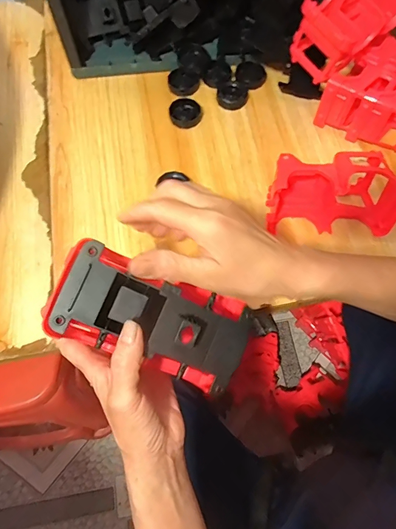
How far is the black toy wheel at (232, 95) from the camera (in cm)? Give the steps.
Edges: (216, 95), (248, 95)
Real size ≈ 4.9 cm
Apparent size = 248 - 216 = 32 px
Focal length ≈ 380 px
Distance = focal length × real size / apparent size = 380 × 4.9 / 32 = 58.2 cm
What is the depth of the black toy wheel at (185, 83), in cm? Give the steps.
Edges: (167, 82), (200, 82)
Real size ≈ 5.0 cm
Apparent size = 200 - 167 = 33 px
Distance = focal length × real size / apparent size = 380 × 5.0 / 33 = 57.6 cm
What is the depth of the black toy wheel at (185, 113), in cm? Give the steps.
Edges: (168, 113), (202, 113)
Real size ≈ 5.0 cm
Apparent size = 202 - 168 = 34 px
Distance = focal length × real size / apparent size = 380 × 5.0 / 34 = 55.9 cm
